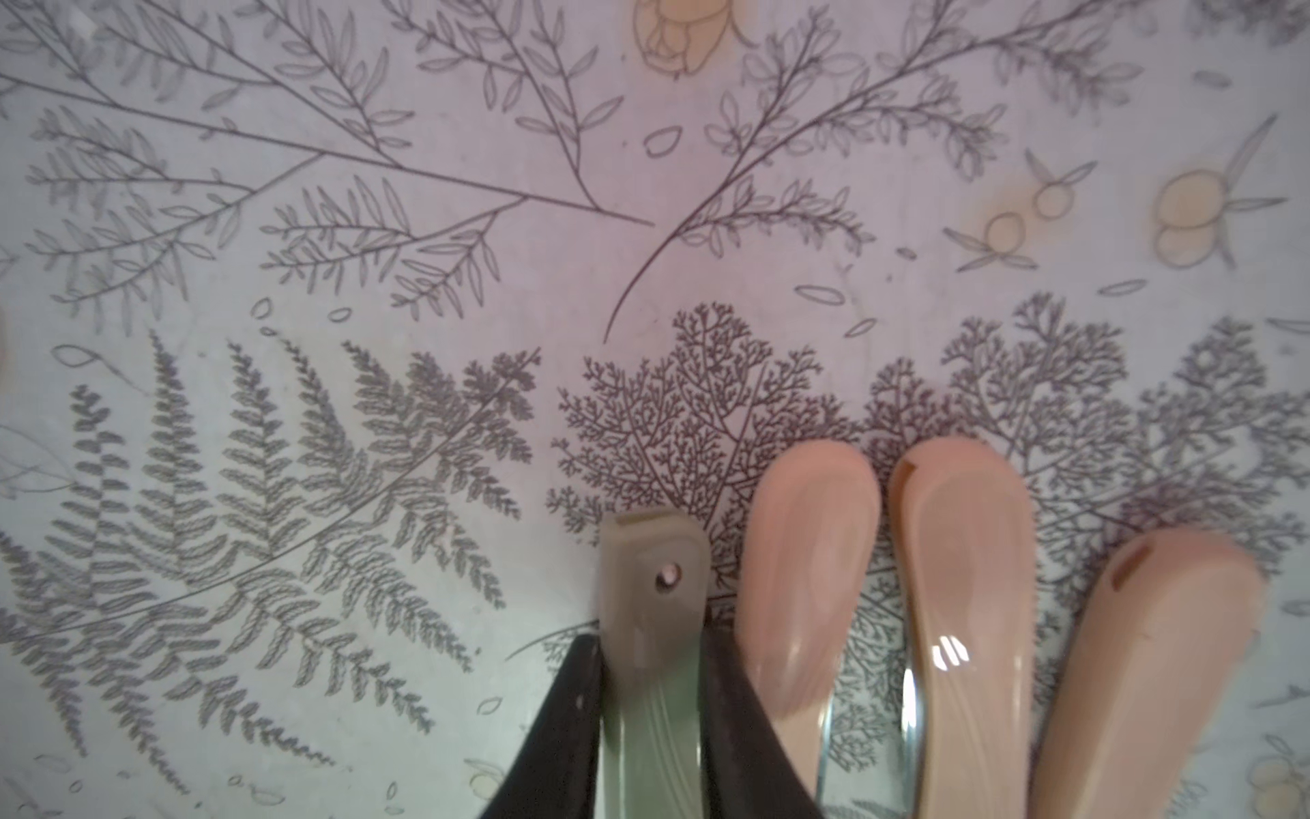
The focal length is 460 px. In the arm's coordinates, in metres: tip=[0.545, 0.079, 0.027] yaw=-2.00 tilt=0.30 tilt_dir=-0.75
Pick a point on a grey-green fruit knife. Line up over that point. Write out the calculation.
Grey-green fruit knife: at (651, 575)
Going straight down, the gripper lands at: (651, 670)
Gap right in the picture ≈ 0.000 m
Gap up in the picture ≈ 0.025 m
Picture right, in the arm's axes = (cos(yaw), sin(yaw)) = (cos(-2.00), sin(-2.00)) = (-0.416, -0.909)
Picture up, in the arm's axes = (-sin(yaw), cos(yaw)) = (0.909, -0.416)
Move = gap right × picture right + gap up × picture up = 0.000 × (-0.416, -0.909) + 0.025 × (0.909, -0.416) = (0.023, -0.010) m
Goal = tip + move = (0.545, 0.079) + (0.023, -0.010) = (0.568, 0.069) m
Length of the move = √(0.023² + (-0.010)²) = 0.025 m
Lined up before the move (within 0.02 m)? 0.025 ≥ 0.02, so no
